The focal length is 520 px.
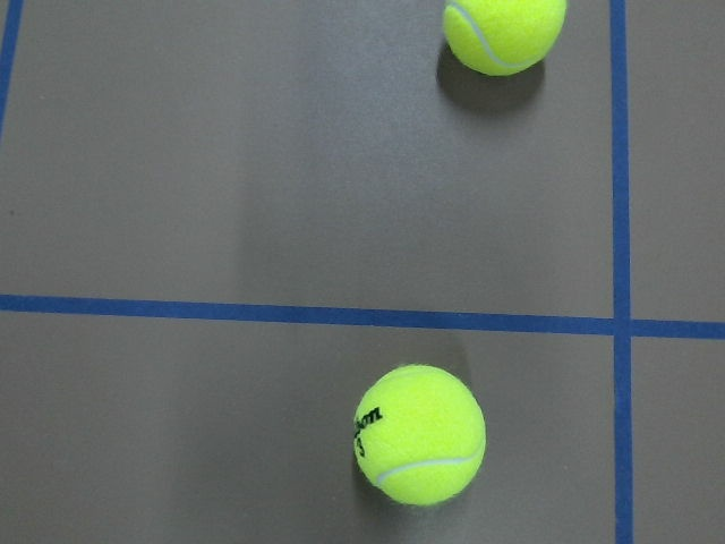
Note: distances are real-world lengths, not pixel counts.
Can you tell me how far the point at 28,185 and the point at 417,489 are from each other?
0.986 feet

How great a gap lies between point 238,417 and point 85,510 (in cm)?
10.5

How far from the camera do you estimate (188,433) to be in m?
0.31

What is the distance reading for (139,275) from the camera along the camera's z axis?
32.5 centimetres

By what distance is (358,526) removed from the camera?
30.3cm

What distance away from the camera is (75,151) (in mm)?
336

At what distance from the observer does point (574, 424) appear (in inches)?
12.05

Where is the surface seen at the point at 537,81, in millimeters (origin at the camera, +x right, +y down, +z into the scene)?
(111, -120, 332)

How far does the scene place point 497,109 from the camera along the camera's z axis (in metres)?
0.33

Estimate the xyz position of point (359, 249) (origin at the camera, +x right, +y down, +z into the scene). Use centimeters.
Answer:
(-0.2, -1.3, 32.3)

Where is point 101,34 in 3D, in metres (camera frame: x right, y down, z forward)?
(-0.174, -0.156, 0.346)

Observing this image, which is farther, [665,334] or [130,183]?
[130,183]

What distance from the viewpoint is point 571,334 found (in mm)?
313

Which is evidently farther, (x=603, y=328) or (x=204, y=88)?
(x=204, y=88)

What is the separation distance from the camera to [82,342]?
1.054ft

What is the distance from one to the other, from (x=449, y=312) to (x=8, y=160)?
299 millimetres

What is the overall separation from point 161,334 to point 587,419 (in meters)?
0.26

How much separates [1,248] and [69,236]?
44 millimetres

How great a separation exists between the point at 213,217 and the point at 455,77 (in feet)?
0.58

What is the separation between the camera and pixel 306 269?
0.32 metres
